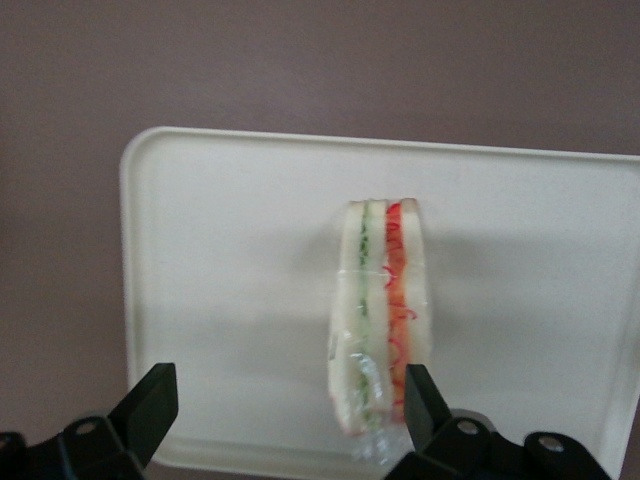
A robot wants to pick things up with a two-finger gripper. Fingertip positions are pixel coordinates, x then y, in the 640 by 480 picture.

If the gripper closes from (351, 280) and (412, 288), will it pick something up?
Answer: No

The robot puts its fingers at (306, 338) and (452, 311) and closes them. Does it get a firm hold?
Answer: Yes

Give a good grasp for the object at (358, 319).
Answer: [[314, 304], [445, 311]]

